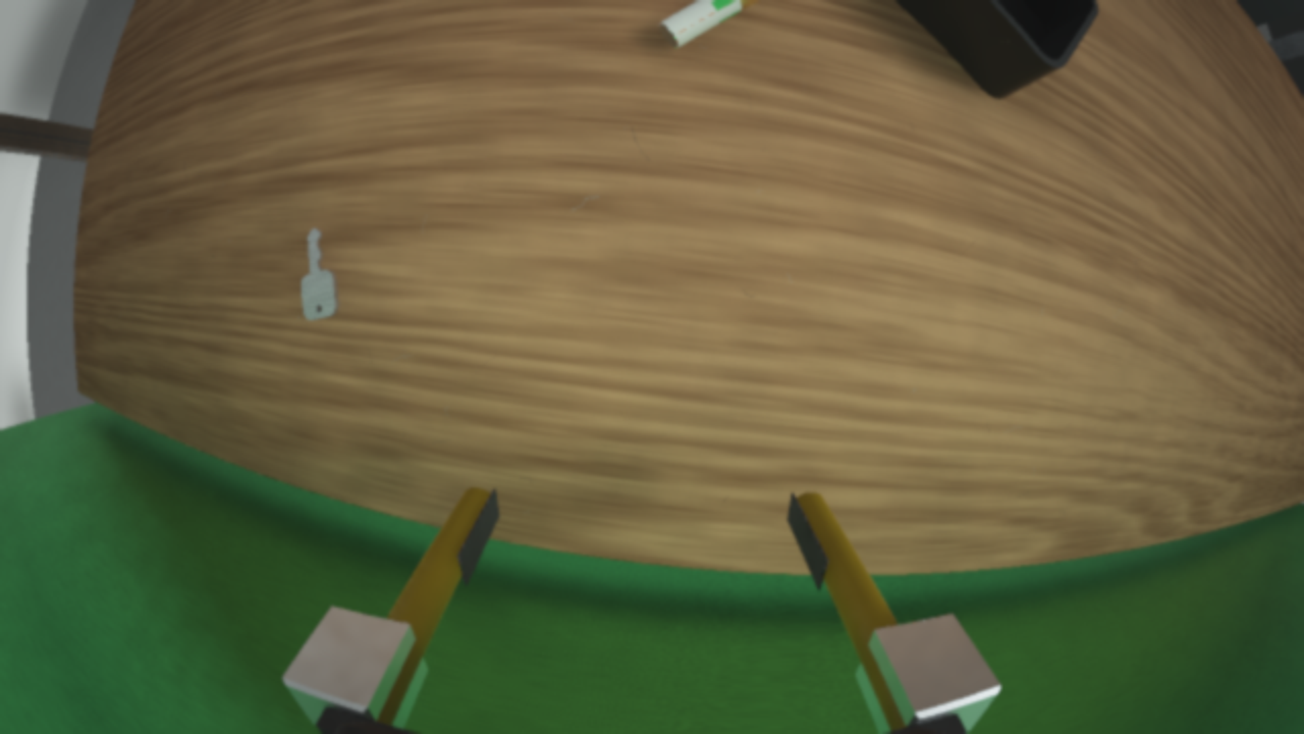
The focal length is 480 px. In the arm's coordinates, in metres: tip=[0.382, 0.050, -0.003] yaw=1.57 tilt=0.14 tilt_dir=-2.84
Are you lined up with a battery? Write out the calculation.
Battery: pixel (699, 19)
Spot straight below the gripper: (649, 451)
Offset right in the picture ~ 0.019 m
Offset up in the picture ~ 0.194 m
Picture right, in the arm's axes = (cos(yaw), sin(yaw)) = (cos(1.57), sin(1.57)) = (0.001, 1.000)
Picture up, in the arm's axes = (-sin(yaw), cos(yaw)) = (-1.000, 0.001)
Move = offset right * picture right + offset up * picture up = 0.019 * (0.001, 1.000) + 0.194 * (-1.000, 0.001) = (-0.194, 0.019) m
Goal = tip + move = (0.382, 0.050) + (-0.194, 0.019) = (0.188, 0.069) m
Distance to move = sqrt((-0.194)**2 + 0.019**2) = 0.195 m
Lined up (within 0.02 m)? 0.195 >= 0.02, so no
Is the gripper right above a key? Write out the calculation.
Key: pixel (318, 284)
Spot straight below the gripper: (649, 451)
Offset right in the picture ~ -0.171 m
Offset up in the picture ~ 0.078 m
Picture right, in the arm's axes = (cos(yaw), sin(yaw)) = (cos(1.57), sin(1.57)) = (0.001, 1.000)
Picture up, in the arm's axes = (-sin(yaw), cos(yaw)) = (-1.000, 0.001)
Move = offset right * picture right + offset up * picture up = -0.171 * (0.001, 1.000) + 0.078 * (-1.000, 0.001) = (-0.078, -0.171) m
Goal = tip + move = (0.382, 0.050) + (-0.078, -0.171) = (0.304, -0.121) m
Distance to move = sqrt((-0.078)**2 + (-0.171)**2) = 0.188 m
Lined up (within 0.02 m)? 0.188 >= 0.02, so no
